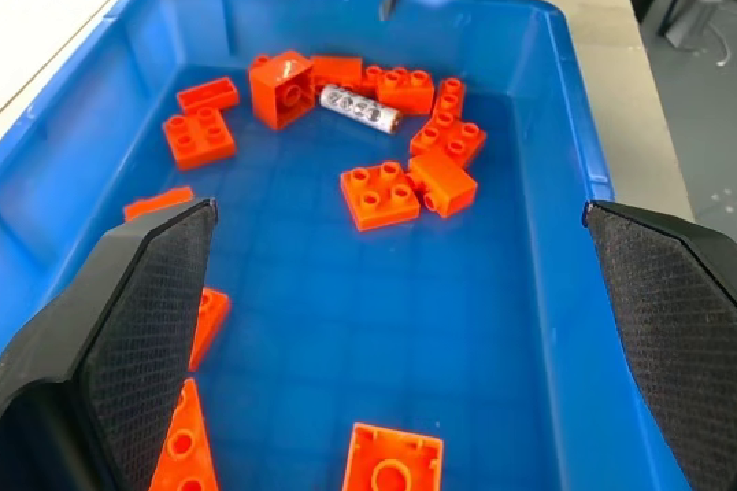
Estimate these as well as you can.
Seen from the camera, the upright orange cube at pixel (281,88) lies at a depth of 28.2 cm.
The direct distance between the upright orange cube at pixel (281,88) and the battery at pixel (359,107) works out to 4.2 cm.
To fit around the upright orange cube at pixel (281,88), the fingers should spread 3.4 cm.
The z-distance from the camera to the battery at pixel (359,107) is 28.6 cm.
